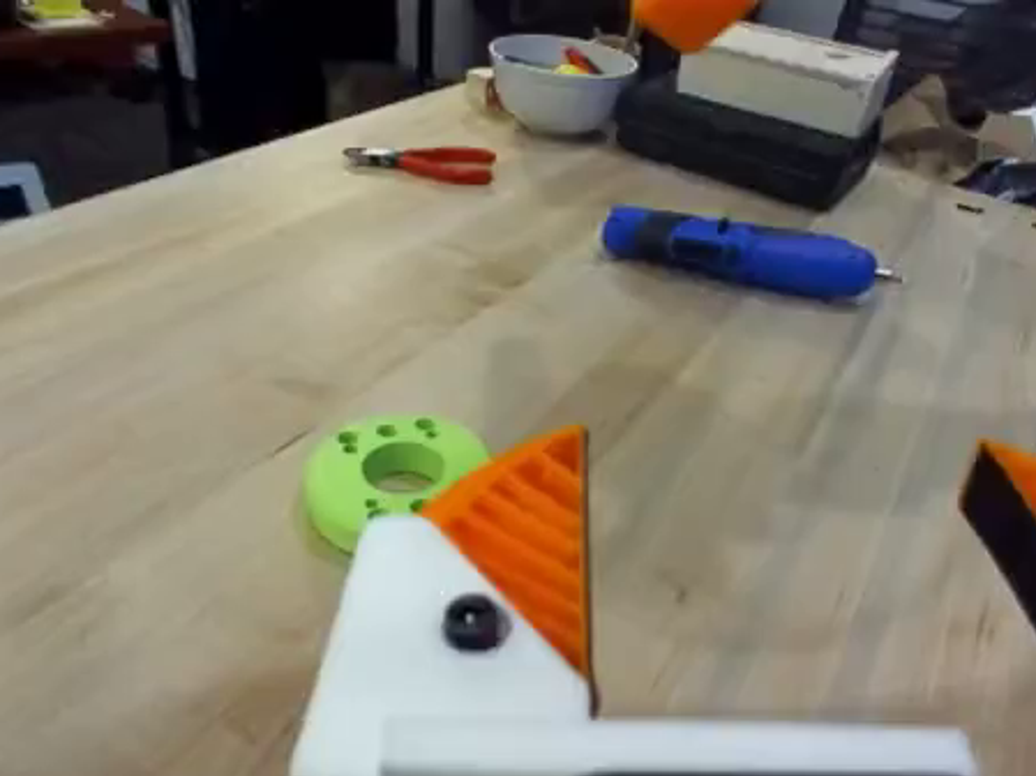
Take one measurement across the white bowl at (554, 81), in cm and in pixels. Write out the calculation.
True span: about 12.6 cm
Edges: (494, 80), (621, 90)
Span in the image = sqrt((621 - 494)^2 + (90 - 80)^2) = 127 px
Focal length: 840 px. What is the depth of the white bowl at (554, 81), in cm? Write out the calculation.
Distance = focal length * true span / span in the image = 840 * 12.6 / 127 = 83.3 cm
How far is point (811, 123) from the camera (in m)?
0.79
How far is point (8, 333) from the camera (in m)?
0.48
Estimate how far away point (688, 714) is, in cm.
33.0
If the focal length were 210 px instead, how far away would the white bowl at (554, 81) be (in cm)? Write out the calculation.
Distance = focal length * true span / span in the image = 210 * 12.6 / 127 = 20.8 cm
